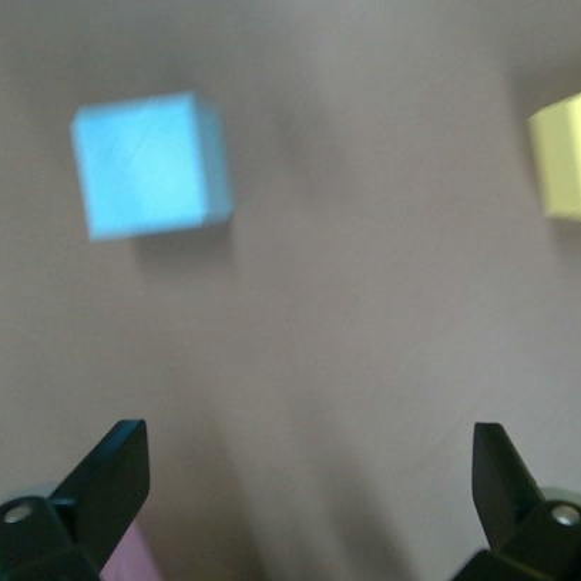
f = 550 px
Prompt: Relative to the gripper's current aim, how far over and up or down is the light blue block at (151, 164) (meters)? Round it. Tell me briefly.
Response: The move is 0.09 metres left and 0.09 metres up.

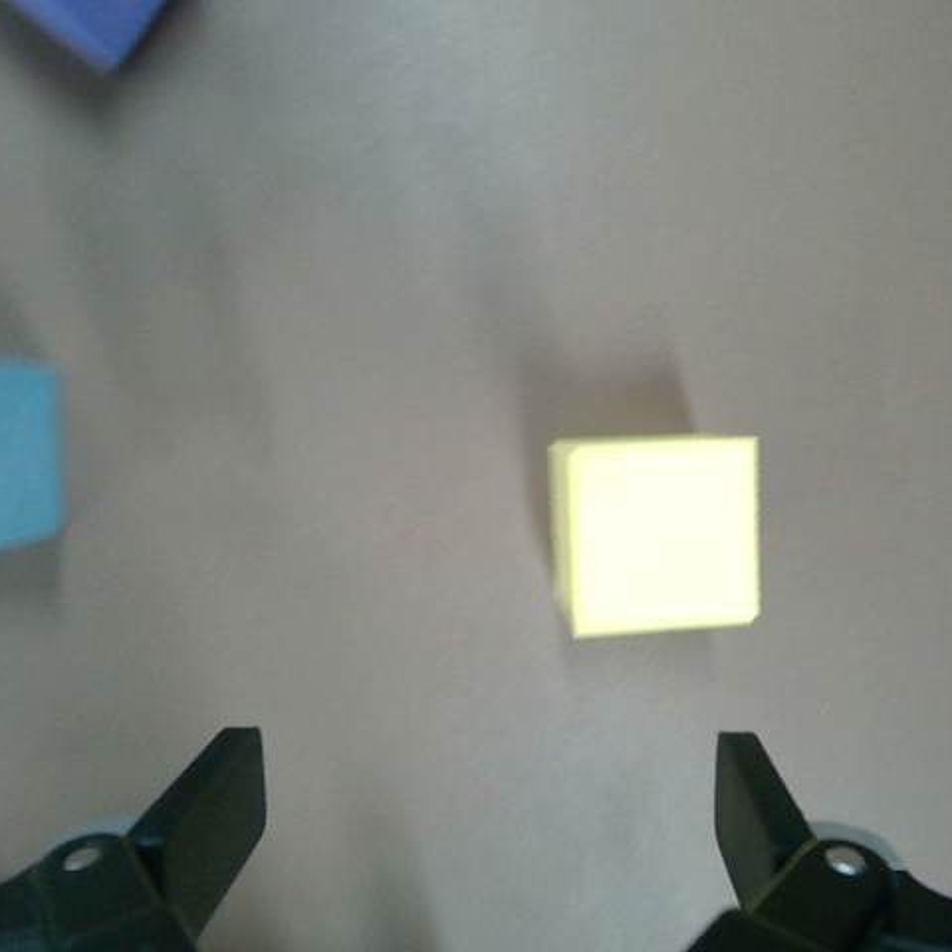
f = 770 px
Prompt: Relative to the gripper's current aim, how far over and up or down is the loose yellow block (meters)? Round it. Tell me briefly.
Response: The move is 0.05 metres right and 0.04 metres up.

